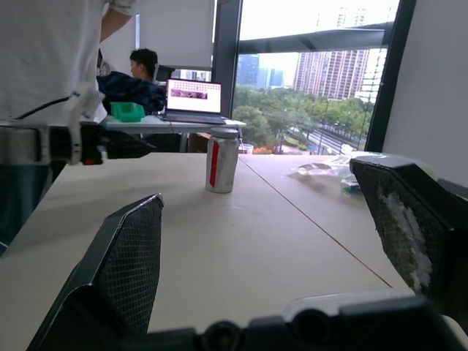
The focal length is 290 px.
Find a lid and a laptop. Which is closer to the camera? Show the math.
Lid: at (218, 131), depth ≈ 49.0 cm
Laptop: at (192, 100), depth ≈ 153.5 cm
Compare the depths: 49.0 < 153.5
Closer to the camera: lid
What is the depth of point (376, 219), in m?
0.086
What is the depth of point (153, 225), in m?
0.092
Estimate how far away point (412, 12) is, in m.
0.815
